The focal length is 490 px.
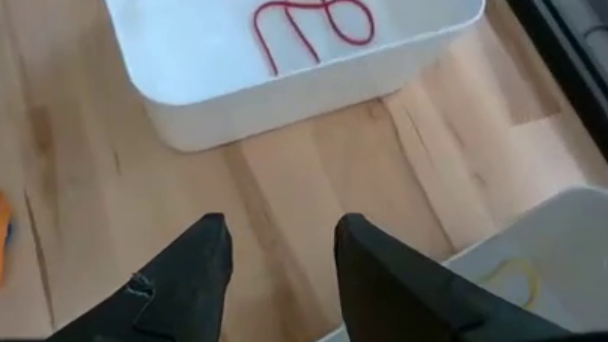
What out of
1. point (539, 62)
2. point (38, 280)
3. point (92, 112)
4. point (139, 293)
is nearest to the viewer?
point (139, 293)

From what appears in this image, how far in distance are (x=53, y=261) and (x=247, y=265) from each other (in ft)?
0.357

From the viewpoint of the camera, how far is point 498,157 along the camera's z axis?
33.8 centimetres

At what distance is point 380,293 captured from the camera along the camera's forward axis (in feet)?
0.275

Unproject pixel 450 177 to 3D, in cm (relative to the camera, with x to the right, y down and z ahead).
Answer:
(9.2, 0.3, 32.6)

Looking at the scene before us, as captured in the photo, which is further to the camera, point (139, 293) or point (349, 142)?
point (349, 142)

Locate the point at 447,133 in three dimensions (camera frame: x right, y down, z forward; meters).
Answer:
(0.093, -0.025, 0.336)

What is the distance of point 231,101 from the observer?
23.9cm

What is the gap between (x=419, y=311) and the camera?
7.2 cm

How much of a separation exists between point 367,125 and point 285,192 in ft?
0.238

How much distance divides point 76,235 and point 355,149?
0.582ft

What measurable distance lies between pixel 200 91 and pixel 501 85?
0.209 meters

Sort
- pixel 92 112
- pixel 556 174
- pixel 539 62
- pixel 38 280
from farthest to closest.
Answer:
1. pixel 539 62
2. pixel 556 174
3. pixel 92 112
4. pixel 38 280

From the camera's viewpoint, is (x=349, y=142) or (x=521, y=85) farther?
(x=521, y=85)

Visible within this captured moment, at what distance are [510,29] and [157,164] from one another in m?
0.274

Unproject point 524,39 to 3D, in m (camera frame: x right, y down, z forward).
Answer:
(0.159, -0.096, 0.376)

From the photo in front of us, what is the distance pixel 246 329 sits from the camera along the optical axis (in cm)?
27.0

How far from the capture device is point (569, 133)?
354 millimetres

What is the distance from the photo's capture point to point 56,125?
28.7cm

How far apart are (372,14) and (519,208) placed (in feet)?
0.530

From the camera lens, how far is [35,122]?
11.19 inches

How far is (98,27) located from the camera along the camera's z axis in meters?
0.314

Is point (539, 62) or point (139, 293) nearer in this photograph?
point (139, 293)
